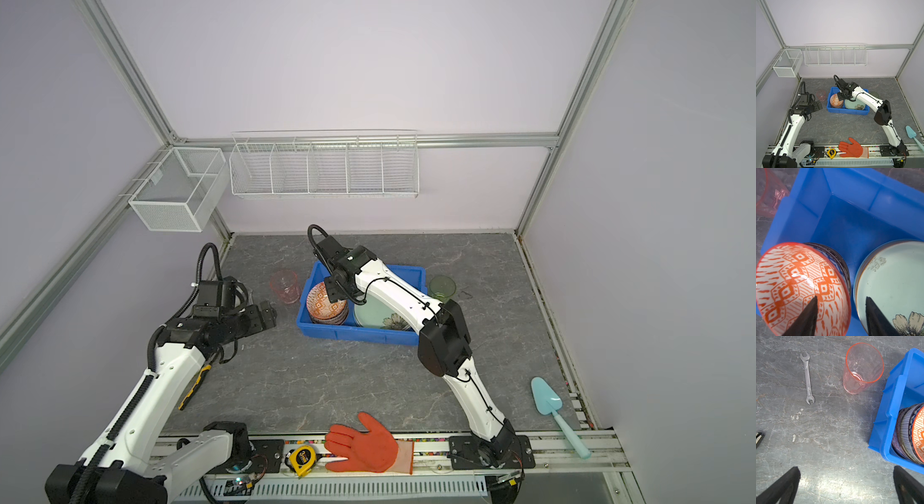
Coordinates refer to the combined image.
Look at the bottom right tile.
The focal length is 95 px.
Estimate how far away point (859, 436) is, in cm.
26.9
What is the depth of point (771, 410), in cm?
23.2
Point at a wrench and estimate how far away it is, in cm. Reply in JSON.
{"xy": [808, 378], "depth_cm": 25.7}
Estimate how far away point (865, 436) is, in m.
0.273
